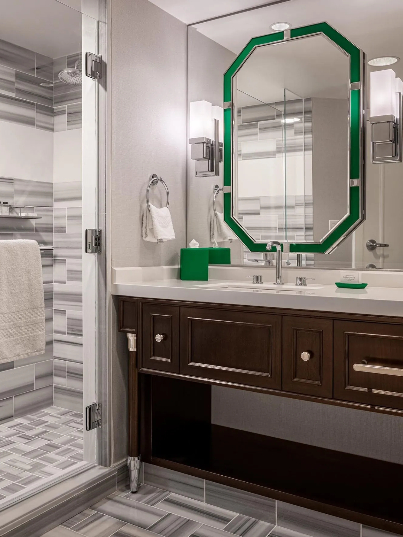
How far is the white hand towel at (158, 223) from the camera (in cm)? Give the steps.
Endpoints: (152, 204), (152, 242)
Physical span ≈ 17.7 cm
Span in the image = 242 - 204 = 38 px
Focal length ≈ 510 px
Depth = focal length * physical span / span in the image = 510 * 17.7 / 38 = 237.6 cm
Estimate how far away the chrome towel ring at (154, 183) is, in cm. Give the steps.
Endpoints: (149, 176), (149, 206)
Physical span ≈ 14.3 cm
Span in the image = 206 - 176 = 30 px
Depth = focal length * physical span / span in the image = 510 * 14.3 / 30 = 243.1 cm
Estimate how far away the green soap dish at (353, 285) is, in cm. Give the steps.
Endpoints: (335, 284), (367, 285)
Physical span ≈ 12.7 cm
Span in the image = sqrt((367 - 335)^2 + (285 - 284)^2) = 32 px
Depth = focal length * physical span / span in the image = 510 * 12.7 / 32 = 202.4 cm
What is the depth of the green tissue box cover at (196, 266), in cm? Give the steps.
Endpoints: (194, 247), (194, 280)
Physical span ≈ 16.3 cm
Span in the image = 280 - 247 = 33 px
Depth = focal length * physical span / span in the image = 510 * 16.3 / 33 = 251.9 cm
